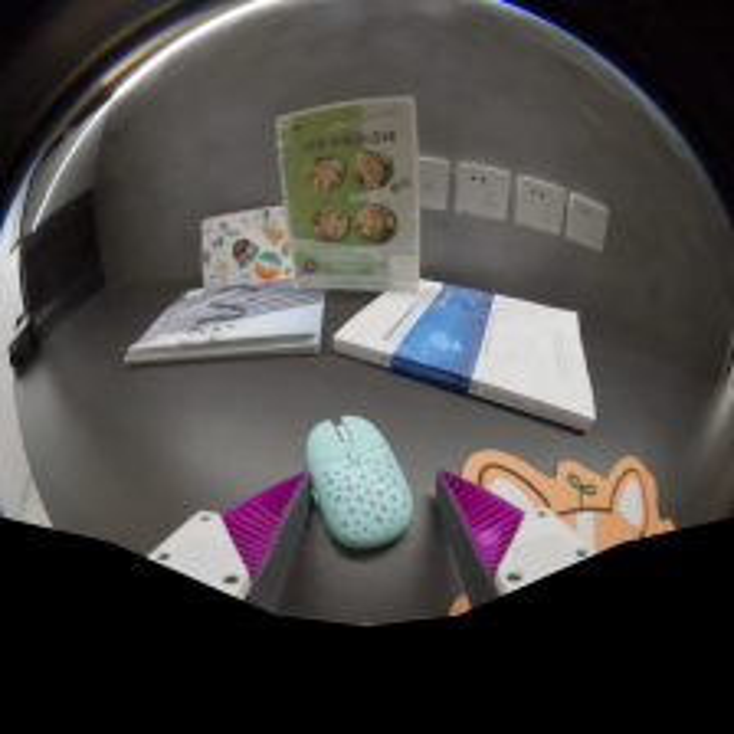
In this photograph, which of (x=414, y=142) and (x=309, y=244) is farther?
(x=309, y=244)

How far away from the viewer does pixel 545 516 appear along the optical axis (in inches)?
3.41

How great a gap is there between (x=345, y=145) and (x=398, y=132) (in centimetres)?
7.8

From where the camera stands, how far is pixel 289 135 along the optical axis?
12.49 inches

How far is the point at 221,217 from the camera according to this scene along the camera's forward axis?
45.5 cm

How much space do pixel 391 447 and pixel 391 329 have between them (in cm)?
15.1

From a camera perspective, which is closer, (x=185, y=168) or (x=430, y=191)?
(x=430, y=191)

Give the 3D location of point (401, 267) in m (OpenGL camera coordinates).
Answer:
(0.051, 0.150, -0.415)

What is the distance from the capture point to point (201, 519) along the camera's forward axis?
0.296ft

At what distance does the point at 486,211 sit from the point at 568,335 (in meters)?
0.238

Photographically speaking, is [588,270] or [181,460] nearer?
[181,460]

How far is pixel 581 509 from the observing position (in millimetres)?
158

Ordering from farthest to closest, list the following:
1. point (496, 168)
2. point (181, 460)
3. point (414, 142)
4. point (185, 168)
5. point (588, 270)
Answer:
point (185, 168), point (588, 270), point (496, 168), point (414, 142), point (181, 460)

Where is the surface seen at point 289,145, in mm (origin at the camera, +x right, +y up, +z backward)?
(-119, 338, -328)

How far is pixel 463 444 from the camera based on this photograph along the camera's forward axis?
0.229 meters

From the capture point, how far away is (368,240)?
40.2 cm

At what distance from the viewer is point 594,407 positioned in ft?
0.830

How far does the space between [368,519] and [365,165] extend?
16.31 inches

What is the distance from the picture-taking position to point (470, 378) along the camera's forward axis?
266mm

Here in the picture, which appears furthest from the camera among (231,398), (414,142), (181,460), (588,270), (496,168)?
(588,270)

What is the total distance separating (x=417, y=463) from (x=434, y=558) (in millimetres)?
80

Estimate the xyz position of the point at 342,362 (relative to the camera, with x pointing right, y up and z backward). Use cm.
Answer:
(-2.8, 0.5, -32.2)

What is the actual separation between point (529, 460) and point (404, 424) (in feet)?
0.386
